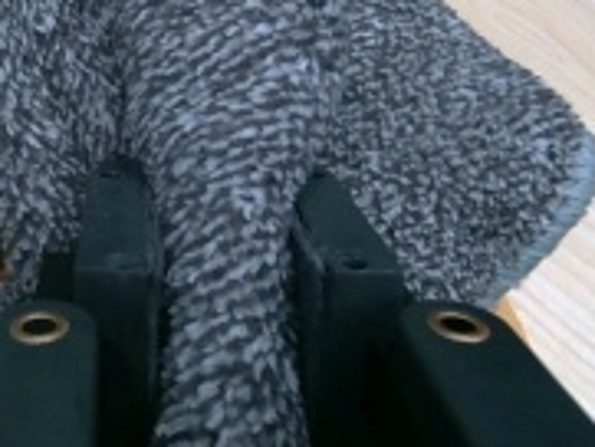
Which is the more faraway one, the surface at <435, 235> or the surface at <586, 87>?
The surface at <586, 87>
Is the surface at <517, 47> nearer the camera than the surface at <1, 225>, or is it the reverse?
The surface at <1, 225>
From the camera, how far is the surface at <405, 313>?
3.1 inches
